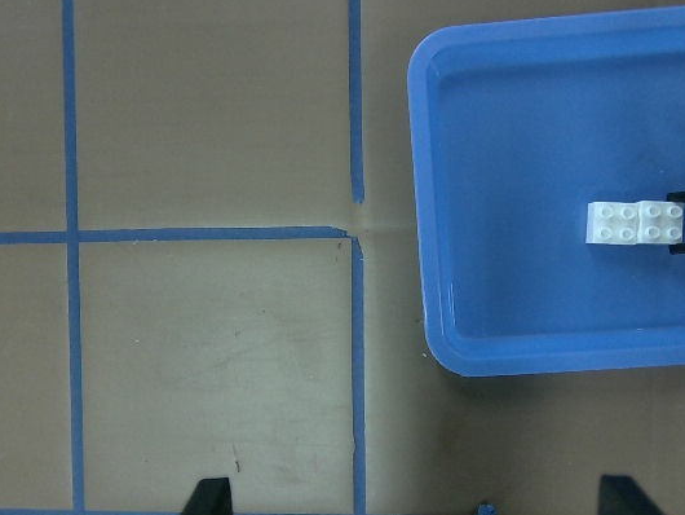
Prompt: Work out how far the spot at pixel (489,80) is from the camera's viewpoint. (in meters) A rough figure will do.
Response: 0.47 m

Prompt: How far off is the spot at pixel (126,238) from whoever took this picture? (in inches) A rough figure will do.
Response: 20 in

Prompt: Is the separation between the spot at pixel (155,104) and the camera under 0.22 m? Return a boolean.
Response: false

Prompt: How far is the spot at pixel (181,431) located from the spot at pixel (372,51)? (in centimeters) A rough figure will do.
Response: 35 cm

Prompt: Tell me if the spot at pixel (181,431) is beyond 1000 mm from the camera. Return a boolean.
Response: false

